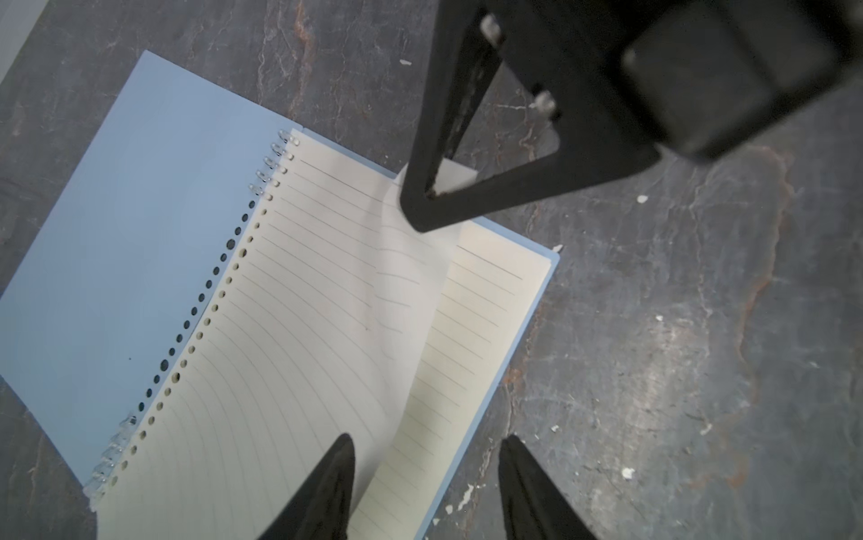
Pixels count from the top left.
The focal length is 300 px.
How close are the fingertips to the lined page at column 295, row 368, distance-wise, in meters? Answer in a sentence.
The lined page at column 295, row 368 sits 0.121 m from the gripper's fingertips.

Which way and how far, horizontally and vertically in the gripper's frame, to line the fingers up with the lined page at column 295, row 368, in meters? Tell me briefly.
Shift 0.082 m to the left and 0.044 m down.

